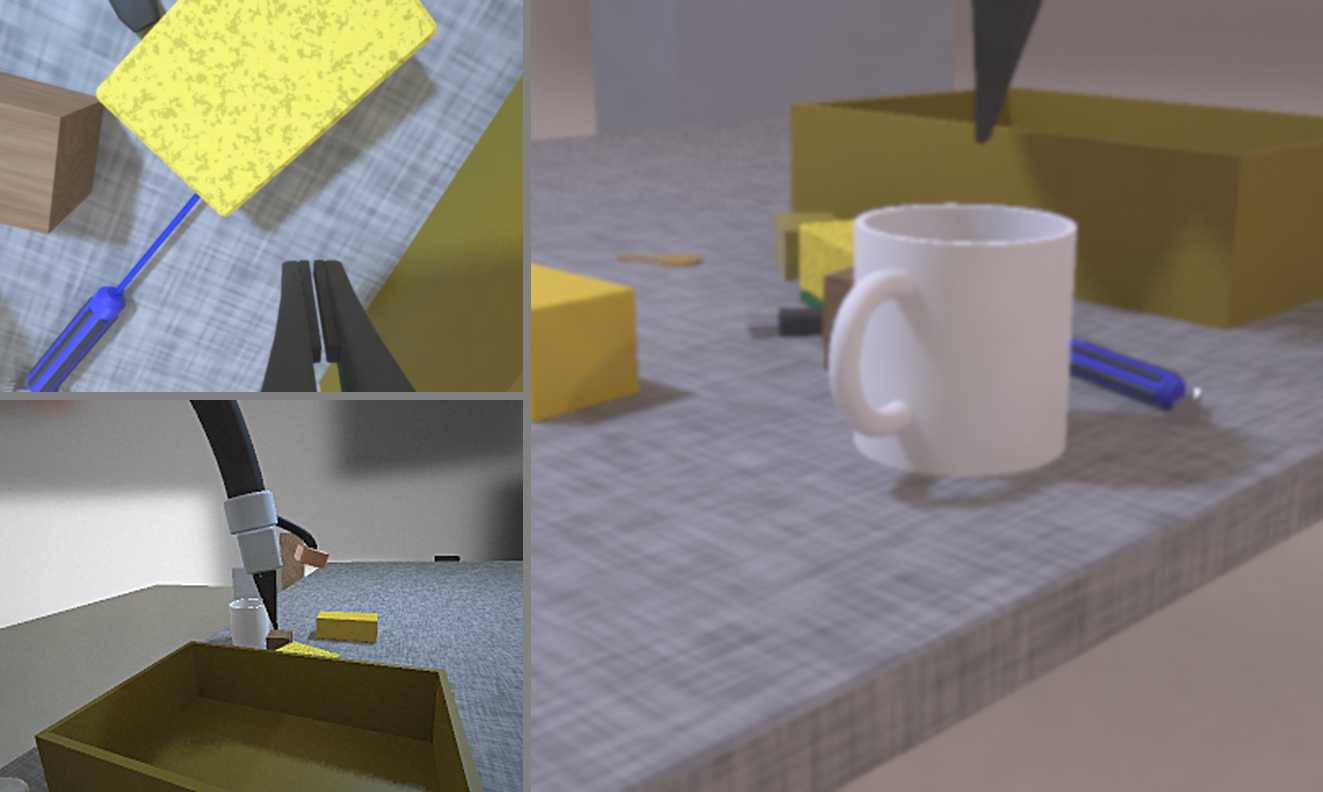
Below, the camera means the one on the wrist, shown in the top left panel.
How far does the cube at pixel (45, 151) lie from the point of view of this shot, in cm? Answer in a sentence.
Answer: Measured from the camera, the cube at pixel (45, 151) is 13.7 centimeters away.
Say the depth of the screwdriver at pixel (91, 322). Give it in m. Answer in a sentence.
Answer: The depth of the screwdriver at pixel (91, 322) is 0.193 meters.
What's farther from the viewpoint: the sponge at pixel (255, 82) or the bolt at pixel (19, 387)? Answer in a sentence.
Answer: Between the bolt at pixel (19, 387) and the sponge at pixel (255, 82), the one that lies farther from the camera is the bolt.
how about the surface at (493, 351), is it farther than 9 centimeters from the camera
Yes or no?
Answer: Yes
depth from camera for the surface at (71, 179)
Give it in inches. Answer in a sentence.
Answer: The surface at (71, 179) appears at a camera distance of 6.2 inches.
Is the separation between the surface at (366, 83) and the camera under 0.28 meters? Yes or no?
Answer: Yes
